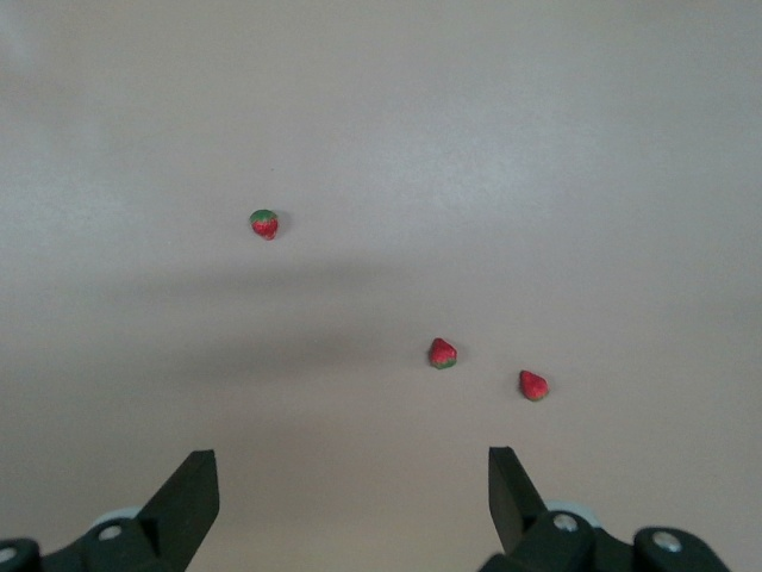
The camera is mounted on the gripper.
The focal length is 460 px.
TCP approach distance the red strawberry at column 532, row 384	15in
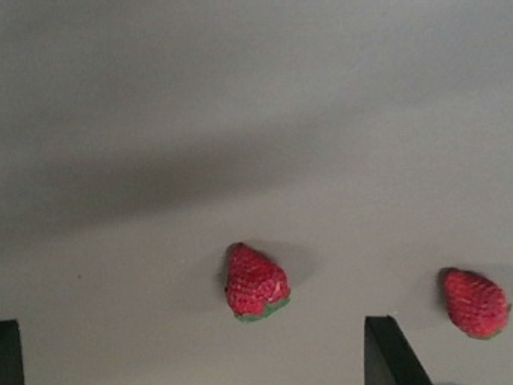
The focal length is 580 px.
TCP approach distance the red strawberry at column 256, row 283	4in
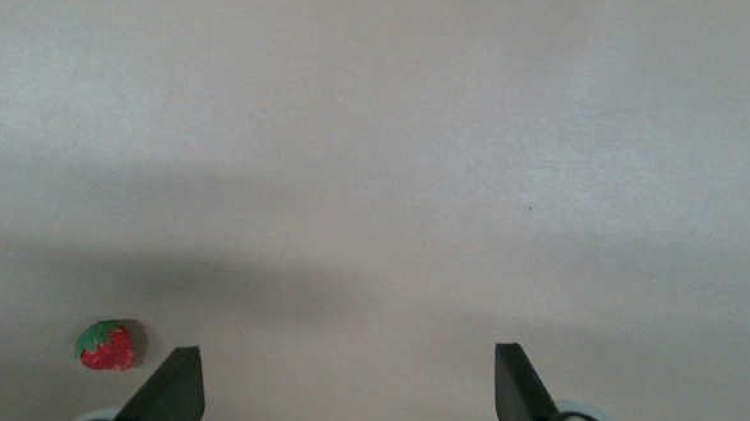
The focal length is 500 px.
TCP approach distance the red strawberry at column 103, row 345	6in
